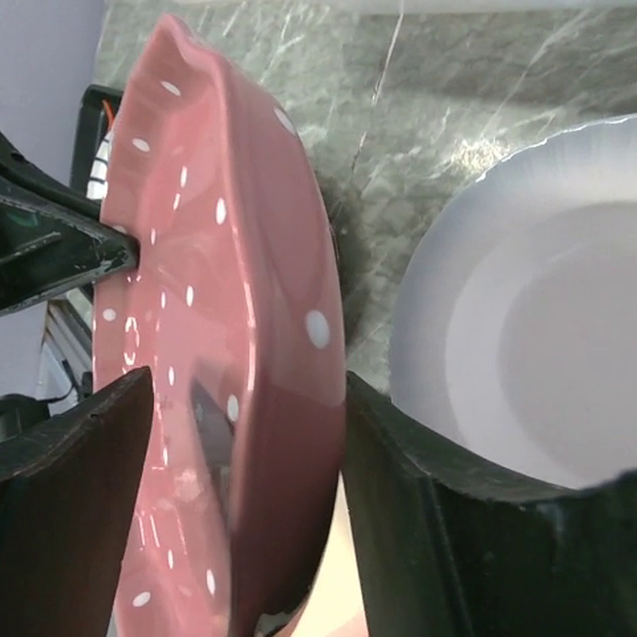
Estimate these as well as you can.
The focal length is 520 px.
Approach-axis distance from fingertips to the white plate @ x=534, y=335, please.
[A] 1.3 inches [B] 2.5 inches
B
